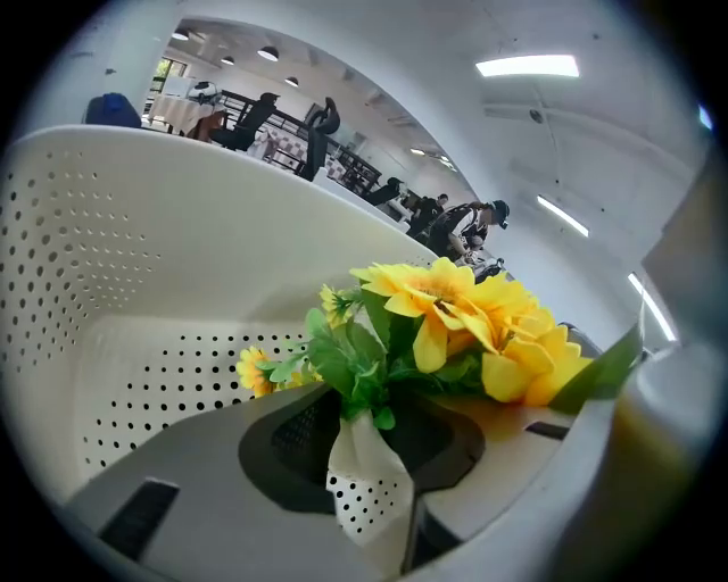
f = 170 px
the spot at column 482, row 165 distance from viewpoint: 2.775 m
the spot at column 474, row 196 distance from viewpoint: 3.355 m
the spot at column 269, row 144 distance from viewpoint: 1.350 m
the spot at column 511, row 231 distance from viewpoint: 3.616 m
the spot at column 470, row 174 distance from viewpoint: 2.933 m
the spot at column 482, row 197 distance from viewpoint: 3.347 m
